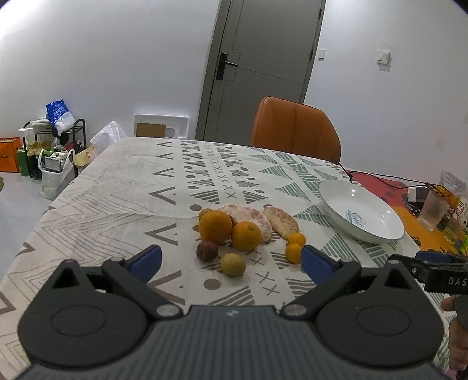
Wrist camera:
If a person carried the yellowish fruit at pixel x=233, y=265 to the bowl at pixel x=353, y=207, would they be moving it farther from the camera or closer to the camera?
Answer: farther
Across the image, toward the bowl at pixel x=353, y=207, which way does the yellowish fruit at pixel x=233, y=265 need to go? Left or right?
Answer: right
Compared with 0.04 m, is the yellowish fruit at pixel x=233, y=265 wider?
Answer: No
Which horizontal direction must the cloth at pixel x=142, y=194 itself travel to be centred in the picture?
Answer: right
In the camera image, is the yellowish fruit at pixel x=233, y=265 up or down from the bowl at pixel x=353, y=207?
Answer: down
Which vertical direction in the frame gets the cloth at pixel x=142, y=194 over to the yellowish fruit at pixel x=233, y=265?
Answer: down
